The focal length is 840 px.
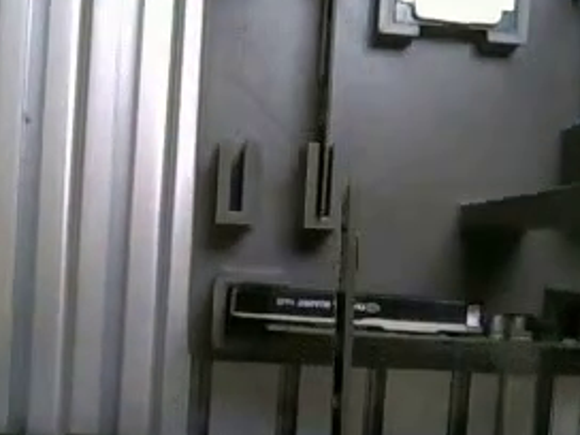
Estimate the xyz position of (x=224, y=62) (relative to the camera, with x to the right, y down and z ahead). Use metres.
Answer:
(-0.028, -0.066, 0.373)

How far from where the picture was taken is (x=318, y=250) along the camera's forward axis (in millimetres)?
370

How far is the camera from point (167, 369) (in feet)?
1.195

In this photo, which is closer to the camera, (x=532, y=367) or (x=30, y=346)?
(x=30, y=346)

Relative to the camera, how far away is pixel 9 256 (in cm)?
36.0

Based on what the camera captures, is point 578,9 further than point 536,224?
Yes

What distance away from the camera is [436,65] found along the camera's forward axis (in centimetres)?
38.1

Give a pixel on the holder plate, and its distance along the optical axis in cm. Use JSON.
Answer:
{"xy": [436, 165], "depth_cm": 37.8}

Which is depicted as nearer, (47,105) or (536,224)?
(536,224)

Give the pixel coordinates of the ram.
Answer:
(344, 397)

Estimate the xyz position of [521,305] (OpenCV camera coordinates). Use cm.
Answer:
(10.4, 4.0, 37.9)

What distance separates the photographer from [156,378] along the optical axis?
36.3cm

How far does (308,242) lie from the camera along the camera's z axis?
0.369 m

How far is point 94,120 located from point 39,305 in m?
0.084

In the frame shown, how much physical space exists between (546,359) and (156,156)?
200 mm

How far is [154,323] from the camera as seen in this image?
365mm

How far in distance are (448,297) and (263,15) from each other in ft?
0.482

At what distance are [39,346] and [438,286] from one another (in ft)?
0.582

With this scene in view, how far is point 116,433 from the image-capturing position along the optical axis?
0.360 m
